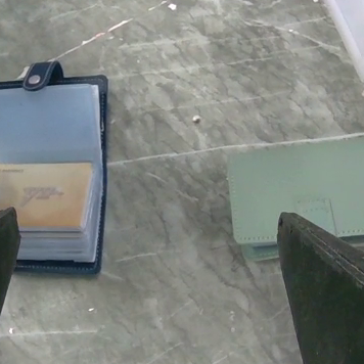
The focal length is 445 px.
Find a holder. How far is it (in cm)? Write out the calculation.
Pixel: (47, 133)
Endpoints: (33, 271), (48, 62)
Size in the image = sqrt((48 - 33)^2 + (271 - 62)^2) = 210 px
Actual size: about 16.1 cm
Distance from the camera = focal length * actual size / size in the image = 445 * 16.1 / 210 = 34.1 cm
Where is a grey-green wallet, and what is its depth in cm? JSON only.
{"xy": [314, 193], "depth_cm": 29.3}
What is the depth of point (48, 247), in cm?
32.3
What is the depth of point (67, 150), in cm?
34.9
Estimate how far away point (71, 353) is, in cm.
31.8
